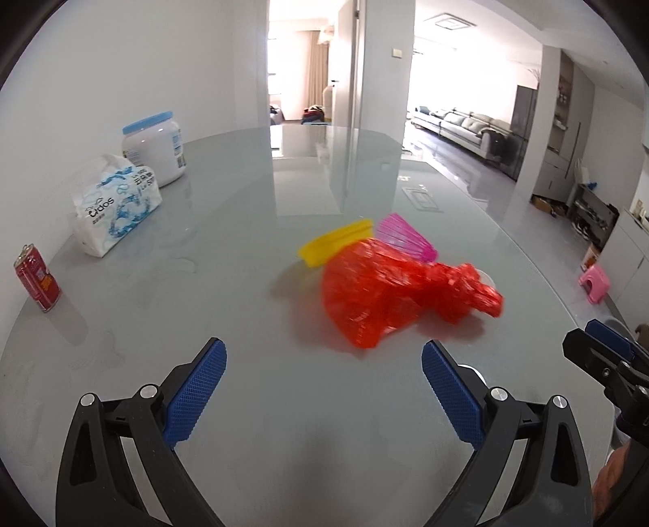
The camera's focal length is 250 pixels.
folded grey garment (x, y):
not in the image
